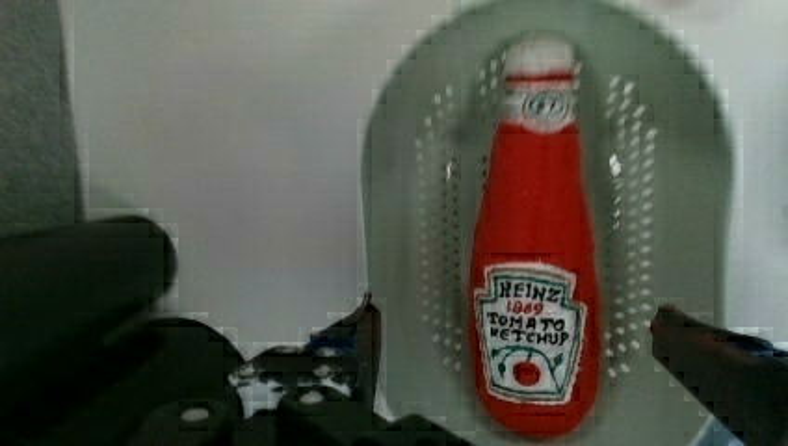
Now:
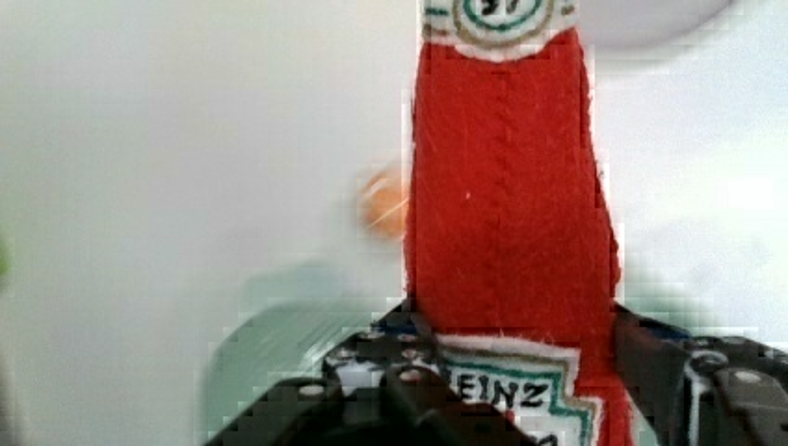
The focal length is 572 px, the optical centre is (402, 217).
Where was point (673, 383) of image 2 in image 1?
on the gripper
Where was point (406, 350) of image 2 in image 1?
on the gripper
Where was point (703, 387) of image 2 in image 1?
on the gripper
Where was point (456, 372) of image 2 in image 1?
moved
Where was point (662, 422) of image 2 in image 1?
on the gripper
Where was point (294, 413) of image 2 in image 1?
on the gripper
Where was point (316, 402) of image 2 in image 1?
on the gripper
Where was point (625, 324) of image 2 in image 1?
on the gripper
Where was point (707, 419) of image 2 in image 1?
on the gripper
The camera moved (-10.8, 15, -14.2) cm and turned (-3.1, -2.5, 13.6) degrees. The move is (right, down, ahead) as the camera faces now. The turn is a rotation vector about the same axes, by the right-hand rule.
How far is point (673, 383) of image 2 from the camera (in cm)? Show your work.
Same point in image 1: it moves with the camera, so can't triangulate
Estimated depth ≈ 12.6 cm
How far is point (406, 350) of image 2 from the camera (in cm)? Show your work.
Same point in image 1: it moves with the camera, so can't triangulate
Estimated depth ≈ 12.6 cm
